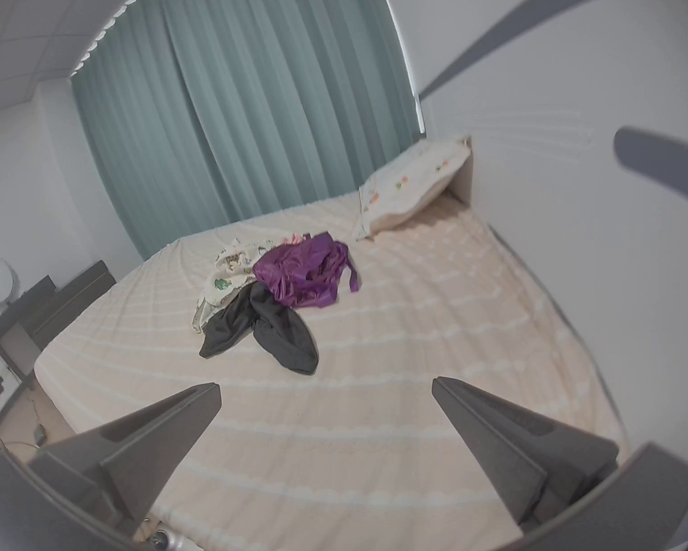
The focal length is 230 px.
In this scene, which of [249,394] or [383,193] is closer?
[249,394]

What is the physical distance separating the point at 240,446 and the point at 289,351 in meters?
0.170

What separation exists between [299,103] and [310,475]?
180.8cm

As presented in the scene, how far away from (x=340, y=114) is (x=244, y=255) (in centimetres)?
130.7

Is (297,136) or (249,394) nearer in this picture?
(249,394)

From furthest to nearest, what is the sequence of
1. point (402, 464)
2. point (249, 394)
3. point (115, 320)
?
1. point (115, 320)
2. point (249, 394)
3. point (402, 464)

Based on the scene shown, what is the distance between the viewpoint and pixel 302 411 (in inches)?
11.66

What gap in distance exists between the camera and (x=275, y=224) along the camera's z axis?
1151mm

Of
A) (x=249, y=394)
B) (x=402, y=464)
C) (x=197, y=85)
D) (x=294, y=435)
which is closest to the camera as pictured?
(x=402, y=464)

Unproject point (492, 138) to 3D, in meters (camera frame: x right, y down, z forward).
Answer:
(0.324, -0.286, 0.408)

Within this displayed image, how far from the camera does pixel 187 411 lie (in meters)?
0.062

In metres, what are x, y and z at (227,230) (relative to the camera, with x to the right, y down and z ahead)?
(-0.748, -0.291, 1.378)

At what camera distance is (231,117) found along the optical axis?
140.4 centimetres

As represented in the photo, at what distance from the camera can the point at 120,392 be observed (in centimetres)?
37.0

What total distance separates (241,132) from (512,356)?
1.950 meters

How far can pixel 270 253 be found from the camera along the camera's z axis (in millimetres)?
559

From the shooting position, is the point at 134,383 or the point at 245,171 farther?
the point at 245,171

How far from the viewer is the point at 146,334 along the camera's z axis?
558mm

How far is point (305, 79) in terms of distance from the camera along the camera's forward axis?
1.239 meters

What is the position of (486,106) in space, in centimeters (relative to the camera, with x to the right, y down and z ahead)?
(31.3, -35.3, 38.7)

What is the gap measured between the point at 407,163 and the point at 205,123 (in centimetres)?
170.5

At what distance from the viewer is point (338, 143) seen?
147.5 centimetres

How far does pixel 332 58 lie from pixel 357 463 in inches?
73.12
